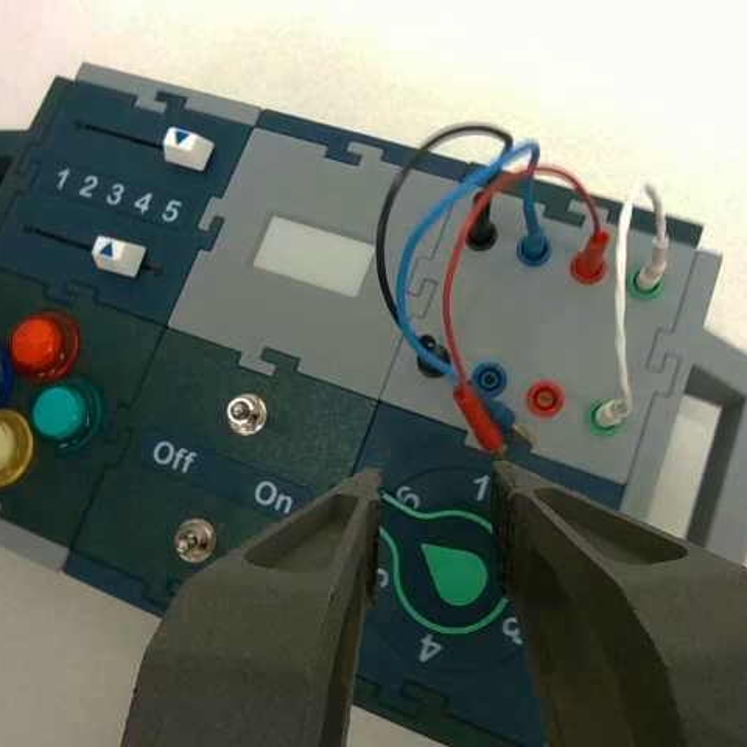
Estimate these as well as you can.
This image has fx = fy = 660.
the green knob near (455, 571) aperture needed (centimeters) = 2
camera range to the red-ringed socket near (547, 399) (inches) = 10
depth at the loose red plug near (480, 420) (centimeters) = 24
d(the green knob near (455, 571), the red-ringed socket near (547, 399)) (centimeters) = 7
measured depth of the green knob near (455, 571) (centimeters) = 23
